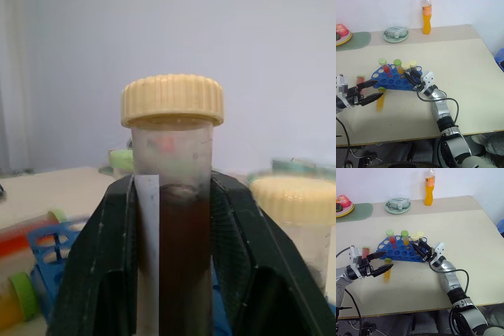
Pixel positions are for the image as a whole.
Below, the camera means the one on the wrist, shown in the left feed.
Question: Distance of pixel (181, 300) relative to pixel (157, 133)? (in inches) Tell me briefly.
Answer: The segment joining pixel (157, 133) and pixel (181, 300) has a length of 2 inches.

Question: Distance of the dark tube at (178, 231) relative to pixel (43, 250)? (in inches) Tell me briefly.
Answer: The segment joining pixel (43, 250) and the dark tube at (178, 231) has a length of 7 inches.

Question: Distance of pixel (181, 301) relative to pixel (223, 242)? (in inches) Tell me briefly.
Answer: The segment joining pixel (223, 242) and pixel (181, 301) has a length of 1 inch.

